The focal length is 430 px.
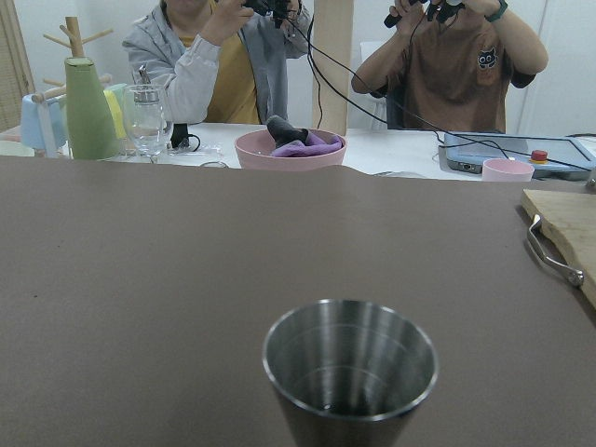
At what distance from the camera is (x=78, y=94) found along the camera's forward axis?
2.143 feet

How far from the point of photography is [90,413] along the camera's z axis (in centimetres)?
23.8

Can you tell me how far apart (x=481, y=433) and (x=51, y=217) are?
44.5 centimetres

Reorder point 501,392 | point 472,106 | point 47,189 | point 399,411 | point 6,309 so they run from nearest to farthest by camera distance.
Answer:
point 399,411 → point 501,392 → point 6,309 → point 47,189 → point 472,106

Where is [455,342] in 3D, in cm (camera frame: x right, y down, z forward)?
(10.6, 7.8, 29.2)

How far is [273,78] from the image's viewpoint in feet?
4.805

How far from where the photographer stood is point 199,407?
0.795ft

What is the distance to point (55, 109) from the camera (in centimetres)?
77.1

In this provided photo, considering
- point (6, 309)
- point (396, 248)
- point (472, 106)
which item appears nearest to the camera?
point (6, 309)

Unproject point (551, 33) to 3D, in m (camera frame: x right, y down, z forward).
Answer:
(1.236, -0.938, 2.101)

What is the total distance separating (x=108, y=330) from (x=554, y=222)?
0.403m

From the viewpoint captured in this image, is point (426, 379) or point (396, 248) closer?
point (426, 379)

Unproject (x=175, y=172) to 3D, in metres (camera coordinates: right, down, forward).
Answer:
(-0.166, -0.072, 0.585)

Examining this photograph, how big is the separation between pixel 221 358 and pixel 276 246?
0.150 meters

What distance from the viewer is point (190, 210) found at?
18.81 inches

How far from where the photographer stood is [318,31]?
3.448 ft

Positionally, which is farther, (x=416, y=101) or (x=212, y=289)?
(x=416, y=101)

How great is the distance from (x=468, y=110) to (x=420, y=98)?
157 mm

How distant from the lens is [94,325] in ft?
0.995

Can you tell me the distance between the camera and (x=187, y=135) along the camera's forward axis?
1.022m

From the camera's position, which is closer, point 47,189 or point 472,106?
point 47,189

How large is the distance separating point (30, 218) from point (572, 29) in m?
2.472
